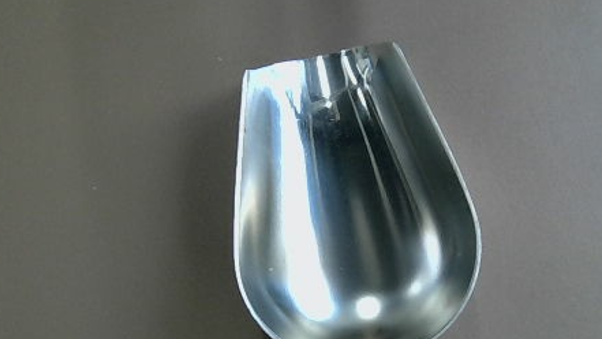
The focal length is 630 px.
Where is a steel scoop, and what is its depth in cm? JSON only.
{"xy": [365, 159], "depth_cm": 26.4}
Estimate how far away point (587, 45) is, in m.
0.289
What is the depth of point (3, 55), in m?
0.302
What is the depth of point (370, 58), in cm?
27.4
